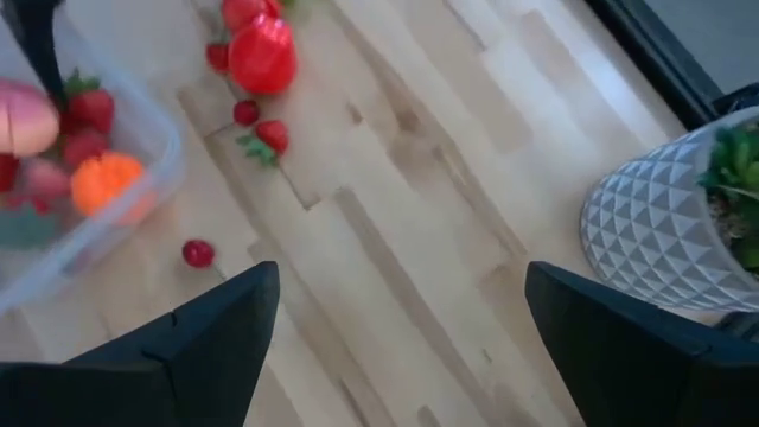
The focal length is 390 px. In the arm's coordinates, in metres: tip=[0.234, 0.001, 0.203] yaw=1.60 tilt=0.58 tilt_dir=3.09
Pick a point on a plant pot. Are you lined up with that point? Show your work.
Plant pot: pixel (657, 254)
Spot straight below the gripper: (378, 290)
Error right in the picture ≈ 0.188 m
Error up in the picture ≈ 0.023 m
Picture right, in the arm's axes = (cos(yaw), sin(yaw)) = (cos(1.60), sin(1.60)) = (-0.029, 1.000)
Picture up, in the arm's axes = (-sin(yaw), cos(yaw)) = (-1.000, -0.029)
Move = error right * picture right + error up * picture up = 0.188 * (-0.029, 1.000) + 0.023 * (-1.000, -0.029) = (-0.028, 0.187) m
Target = tip + move = (0.234, 0.001) + (-0.028, 0.187) = (0.206, 0.188) m
Distance to move = sqrt((-0.028)^2 + 0.187^2) = 0.189 m
Lined up (within 0.02 m)? 0.189 >= 0.02, so no
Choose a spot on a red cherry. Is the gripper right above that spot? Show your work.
Red cherry: pixel (198, 253)
Spot straight below the gripper: (378, 290)
Error right in the picture ≈ -0.139 m
Error up in the picture ≈ 0.027 m
Picture right, in the arm's axes = (cos(yaw), sin(yaw)) = (cos(1.60), sin(1.60)) = (-0.029, 1.000)
Picture up, in the arm's axes = (-sin(yaw), cos(yaw)) = (-1.000, -0.029)
Move = error right * picture right + error up * picture up = -0.139 * (-0.029, 1.000) + 0.027 * (-1.000, -0.029) = (-0.023, -0.140) m
Target = tip + move = (0.234, 0.001) + (-0.023, -0.140) = (0.211, -0.139) m
Distance to move = sqrt((-0.023)^2 + (-0.140)^2) = 0.142 m
Lined up (within 0.02 m)? 0.142 >= 0.02, so no
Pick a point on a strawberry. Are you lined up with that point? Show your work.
Strawberry: pixel (273, 132)
Spot straight below the gripper: (378, 290)
Error right in the picture ≈ -0.086 m
Error up in the picture ≈ 0.125 m
Picture right, in the arm's axes = (cos(yaw), sin(yaw)) = (cos(1.60), sin(1.60)) = (-0.029, 1.000)
Picture up, in the arm's axes = (-sin(yaw), cos(yaw)) = (-1.000, -0.029)
Move = error right * picture right + error up * picture up = -0.086 * (-0.029, 1.000) + 0.125 * (-1.000, -0.029) = (-0.123, -0.090) m
Target = tip + move = (0.234, 0.001) + (-0.123, -0.090) = (0.111, -0.089) m
Distance to move = sqrt((-0.123)^2 + (-0.090)^2) = 0.152 m
Lined up (within 0.02 m)? 0.152 >= 0.02, so no
